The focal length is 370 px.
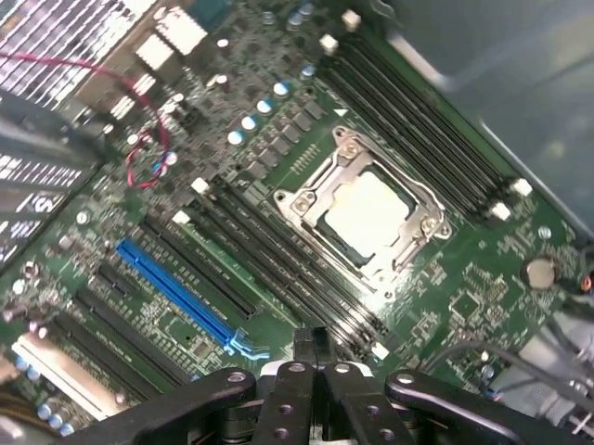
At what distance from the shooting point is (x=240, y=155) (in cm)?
23.2

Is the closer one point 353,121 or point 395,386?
point 395,386

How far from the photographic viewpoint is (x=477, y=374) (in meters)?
0.24

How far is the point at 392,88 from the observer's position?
232mm

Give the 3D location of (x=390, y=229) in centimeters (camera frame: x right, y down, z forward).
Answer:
(6.0, 0.2, 23.2)

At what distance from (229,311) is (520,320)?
19.6 centimetres

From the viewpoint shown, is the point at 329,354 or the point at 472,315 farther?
the point at 472,315

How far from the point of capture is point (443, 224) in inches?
9.41

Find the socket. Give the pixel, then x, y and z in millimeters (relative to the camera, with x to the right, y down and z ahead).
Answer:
[367, 216], at (45, -7, 230)

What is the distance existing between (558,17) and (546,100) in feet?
0.17

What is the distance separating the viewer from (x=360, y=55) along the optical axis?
0.759 ft

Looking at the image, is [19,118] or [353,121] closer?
[19,118]

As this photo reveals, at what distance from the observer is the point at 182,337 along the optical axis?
0.23 meters

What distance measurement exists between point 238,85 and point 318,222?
0.10m

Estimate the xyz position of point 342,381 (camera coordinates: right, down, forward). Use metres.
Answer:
(0.013, 0.043, 0.102)

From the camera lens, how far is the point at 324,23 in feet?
0.76

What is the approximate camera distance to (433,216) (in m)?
0.24

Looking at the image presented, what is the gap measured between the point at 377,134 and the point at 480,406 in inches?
7.13
